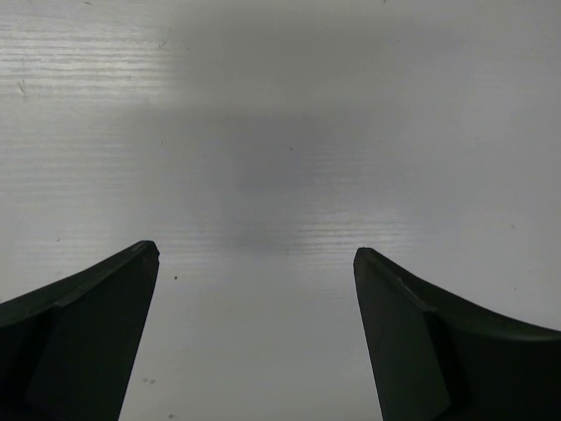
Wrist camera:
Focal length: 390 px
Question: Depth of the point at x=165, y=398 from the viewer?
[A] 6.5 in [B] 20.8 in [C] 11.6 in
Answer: C

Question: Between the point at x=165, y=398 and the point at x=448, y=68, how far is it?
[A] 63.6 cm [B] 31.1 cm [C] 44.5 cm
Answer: B

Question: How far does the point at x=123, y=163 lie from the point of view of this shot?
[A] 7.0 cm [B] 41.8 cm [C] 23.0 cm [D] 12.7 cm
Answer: C

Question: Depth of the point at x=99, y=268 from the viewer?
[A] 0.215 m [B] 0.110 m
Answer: B

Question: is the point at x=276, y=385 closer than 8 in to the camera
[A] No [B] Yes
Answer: A

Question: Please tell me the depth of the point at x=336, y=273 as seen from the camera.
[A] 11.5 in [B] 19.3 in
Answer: A

